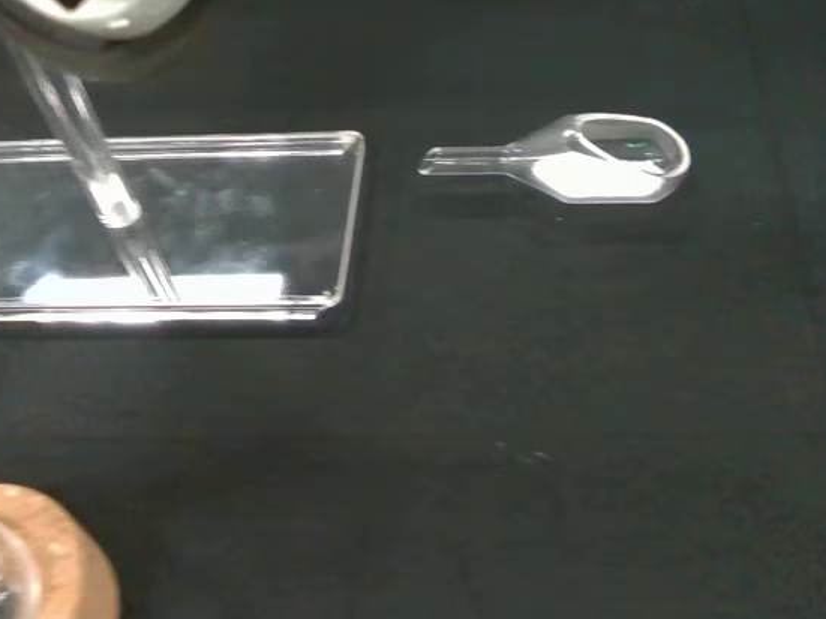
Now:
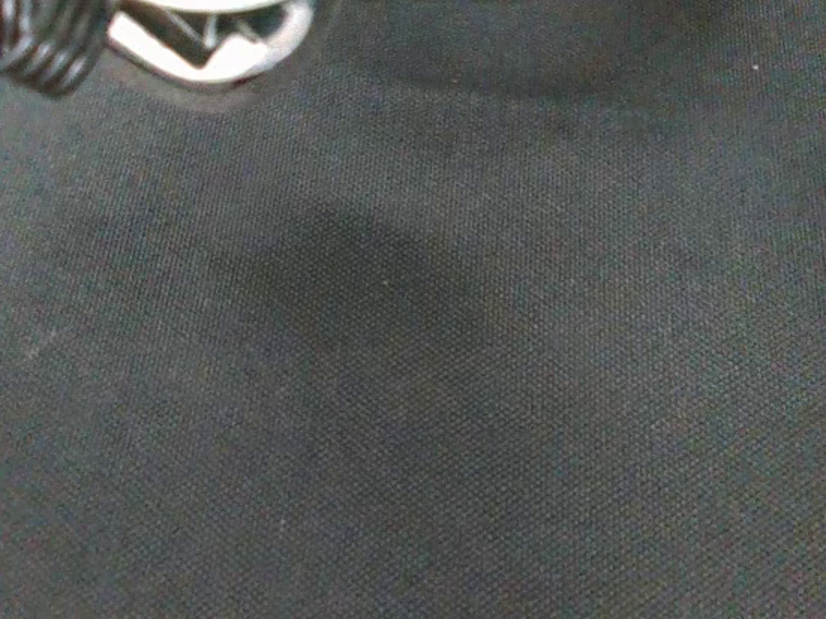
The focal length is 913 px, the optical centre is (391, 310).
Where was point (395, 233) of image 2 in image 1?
[616, 295]
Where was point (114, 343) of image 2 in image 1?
[512, 344]
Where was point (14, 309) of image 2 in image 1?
[469, 335]
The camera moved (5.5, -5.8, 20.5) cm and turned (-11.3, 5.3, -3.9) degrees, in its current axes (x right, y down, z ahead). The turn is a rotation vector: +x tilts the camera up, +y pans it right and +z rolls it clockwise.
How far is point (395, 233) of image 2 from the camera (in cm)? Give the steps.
Match in image 1: (616, 295)
Lens distortion: small
Without the rotation = (616, 295) rotated by (11.3, -5.3, 3.9) degrees = (538, 127)
Shift in x = 538 − 395 = 143 px
Pixels from centre = 538 − 391 = 147 px
Depth = (focal length × move right − pixels from centre × move ahead) ÷ shift = (913 × 5.5 − 147 × 20.5) ÷ 143 = (5021.5 − 3013.5) ÷ 143 = 2008 ÷ 143 = 14.0 cm
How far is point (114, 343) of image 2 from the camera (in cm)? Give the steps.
Match in image 1: (512, 344)
Lens distortion: small
Without the rotation = (512, 344) rotated by (11.3, -5.3, 3.9) degrees = (431, 168)
Shift in x = 431 − 114 = 317 px
Pixels from centre = 431 − 391 = 40 px
Depth = (focal length × move right − pixels from centre × move ahead) ÷ shift = (913 × 5.5 − 40 × 20.5) ÷ 317 = (5021.5 − 820) ÷ 317 = 4201.5 ÷ 317 = 13.3 cm
